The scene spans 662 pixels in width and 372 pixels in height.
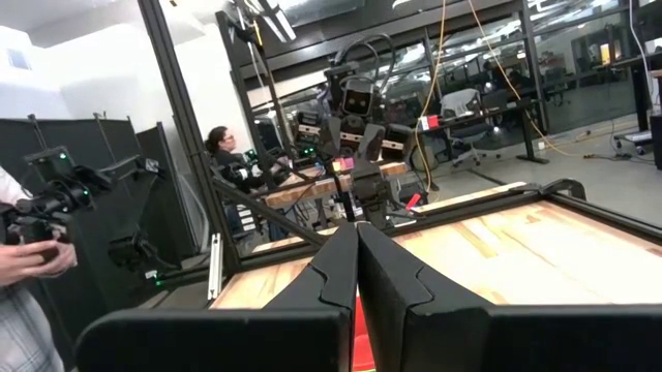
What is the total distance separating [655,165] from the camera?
2669 millimetres

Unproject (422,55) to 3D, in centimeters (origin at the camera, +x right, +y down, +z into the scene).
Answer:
(100.5, -142.0, 361.8)

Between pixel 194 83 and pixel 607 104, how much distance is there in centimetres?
442.3

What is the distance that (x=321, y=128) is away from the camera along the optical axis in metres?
0.534

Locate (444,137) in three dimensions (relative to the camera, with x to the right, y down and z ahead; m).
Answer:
(1.281, -0.545, 3.747)

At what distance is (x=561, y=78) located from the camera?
3.584 meters

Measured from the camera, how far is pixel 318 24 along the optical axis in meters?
3.566

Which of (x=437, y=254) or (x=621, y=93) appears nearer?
(x=437, y=254)

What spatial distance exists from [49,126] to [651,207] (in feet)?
13.229

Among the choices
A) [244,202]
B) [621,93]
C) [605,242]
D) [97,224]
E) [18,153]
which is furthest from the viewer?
[621,93]

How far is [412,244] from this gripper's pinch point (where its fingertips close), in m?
0.603

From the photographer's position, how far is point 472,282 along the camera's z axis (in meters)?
0.492

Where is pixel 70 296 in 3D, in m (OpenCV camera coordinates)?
(-1.731, 0.733, 2.231)

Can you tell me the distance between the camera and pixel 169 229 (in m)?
3.350

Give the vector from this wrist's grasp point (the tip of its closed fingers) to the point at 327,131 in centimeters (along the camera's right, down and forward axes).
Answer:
(-1.4, -10.4, 41.5)

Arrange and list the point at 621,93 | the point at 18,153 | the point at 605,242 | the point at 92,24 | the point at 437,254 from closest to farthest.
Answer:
the point at 605,242 < the point at 437,254 < the point at 18,153 < the point at 92,24 < the point at 621,93

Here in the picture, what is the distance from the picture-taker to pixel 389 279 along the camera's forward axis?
71 mm

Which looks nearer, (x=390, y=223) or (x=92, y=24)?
(x=390, y=223)

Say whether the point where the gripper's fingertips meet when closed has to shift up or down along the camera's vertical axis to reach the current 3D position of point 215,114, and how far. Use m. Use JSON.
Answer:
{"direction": "up", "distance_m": 0.780}

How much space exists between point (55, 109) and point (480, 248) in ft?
13.759

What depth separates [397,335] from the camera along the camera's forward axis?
0.223ft

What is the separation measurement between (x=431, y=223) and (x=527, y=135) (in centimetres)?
349.5

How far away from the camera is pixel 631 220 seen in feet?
1.709

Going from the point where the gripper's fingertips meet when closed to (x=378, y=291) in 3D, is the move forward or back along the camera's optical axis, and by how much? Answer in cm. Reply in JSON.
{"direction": "back", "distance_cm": 2.9}

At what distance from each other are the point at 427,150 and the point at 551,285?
347.1 centimetres

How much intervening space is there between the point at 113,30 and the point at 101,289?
101.00 inches
